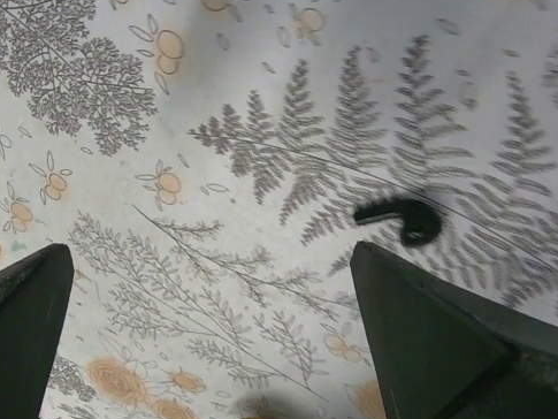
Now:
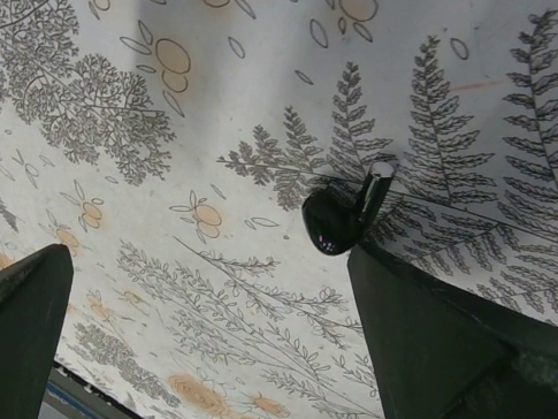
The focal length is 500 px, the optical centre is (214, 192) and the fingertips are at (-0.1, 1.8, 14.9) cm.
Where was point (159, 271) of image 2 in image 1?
[109, 242]
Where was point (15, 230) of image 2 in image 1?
out of view
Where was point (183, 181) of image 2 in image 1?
[154, 151]
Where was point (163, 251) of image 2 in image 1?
[119, 220]
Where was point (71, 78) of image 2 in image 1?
[75, 56]
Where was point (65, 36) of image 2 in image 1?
[79, 20]
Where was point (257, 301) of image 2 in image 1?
[197, 265]
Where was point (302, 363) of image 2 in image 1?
[226, 327]
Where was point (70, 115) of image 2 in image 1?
[63, 89]
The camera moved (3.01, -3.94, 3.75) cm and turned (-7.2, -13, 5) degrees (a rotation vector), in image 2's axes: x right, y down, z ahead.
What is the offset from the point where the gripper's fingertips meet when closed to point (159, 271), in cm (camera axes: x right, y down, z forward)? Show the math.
Match in image 1: (109, 242)
Lens distortion: small
Without the rotation = (109, 242) rotated by (7.2, 13, -5) degrees = (226, 182)
Shift in y = 182 − 271 = -89 px
Pixels from centre = 182 − 192 = -10 px
Depth = (focal length × move down − pixels from centre × move ahead) ÷ shift = (500 × (-3.94) − (-10) × 3.75) ÷ (-89) = (-1970 − (-37.5)) ÷ (-89) = -1932.5 ÷ (-89) = 21.7 cm
Right of the camera = (x − centre x) × depth ÷ focal length = (159 − 214) × 21.7 ÷ 500 = -2.4 cm
Down from the camera = (y − centre y) × depth ÷ focal length = (271 − 192) × 21.7 ÷ 500 = 3.4 cm
Offset = (right, down, depth) − fingertips = (-2.4, 3.4, 21.7) − (-0.1, 1.8, 14.9) = (-2.3, 1.6, 6.8) cm
Between the fingers? no
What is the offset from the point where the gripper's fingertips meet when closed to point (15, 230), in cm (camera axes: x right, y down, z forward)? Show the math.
Match in image 1: out of view, so can't triangulate
Depth ≈ 26.2 cm
Right of the camera = (x − centre x) × depth ÷ focal length = (15 − 214) × 26.2 ÷ 500 = -10.4 cm
Down from the camera = (y − centre y) × depth ÷ focal length = (230 − 192) × 26.2 ÷ 500 = 2.0 cm
Offset = (right, down, depth) − fingertips = (-10.4, 2.0, 26.2) − (-0.1, 1.8, 14.9) = (-10.3, 0.2, 11.3) cm
Between the fingers? no
